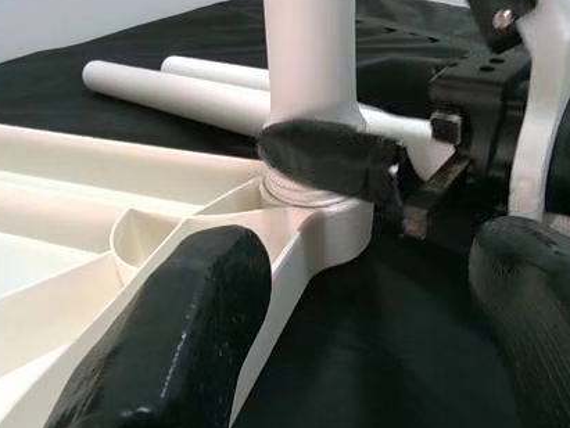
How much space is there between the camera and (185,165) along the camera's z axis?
26.6cm

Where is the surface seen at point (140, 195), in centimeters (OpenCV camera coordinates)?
(-7.1, -0.9, 28.5)

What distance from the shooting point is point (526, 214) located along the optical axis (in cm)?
17.7

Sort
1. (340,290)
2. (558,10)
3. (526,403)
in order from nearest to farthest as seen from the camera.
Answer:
(526,403)
(558,10)
(340,290)

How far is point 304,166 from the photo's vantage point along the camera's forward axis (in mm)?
212

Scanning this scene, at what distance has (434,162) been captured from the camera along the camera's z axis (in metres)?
0.204

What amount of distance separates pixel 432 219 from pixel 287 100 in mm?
79

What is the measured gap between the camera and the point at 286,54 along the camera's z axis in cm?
21.6

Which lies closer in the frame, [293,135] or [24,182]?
[293,135]

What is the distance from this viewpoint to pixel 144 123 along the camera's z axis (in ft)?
1.332

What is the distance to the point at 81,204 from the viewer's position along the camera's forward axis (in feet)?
0.857

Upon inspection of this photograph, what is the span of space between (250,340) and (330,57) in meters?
0.149

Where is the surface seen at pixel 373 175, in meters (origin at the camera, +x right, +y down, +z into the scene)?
(0.030, -0.013, 0.191)

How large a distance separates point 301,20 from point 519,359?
16.2cm

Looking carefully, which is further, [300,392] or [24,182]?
[24,182]

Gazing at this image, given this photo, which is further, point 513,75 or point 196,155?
point 196,155

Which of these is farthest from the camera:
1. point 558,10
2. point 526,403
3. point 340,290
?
point 340,290

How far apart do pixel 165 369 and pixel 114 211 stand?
20.1cm

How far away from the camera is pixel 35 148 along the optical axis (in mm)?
302

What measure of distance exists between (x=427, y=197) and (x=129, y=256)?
13.1cm

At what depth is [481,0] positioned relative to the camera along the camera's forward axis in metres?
0.164

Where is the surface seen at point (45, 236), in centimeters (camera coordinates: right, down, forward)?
(-11.4, 1.1, 27.6)
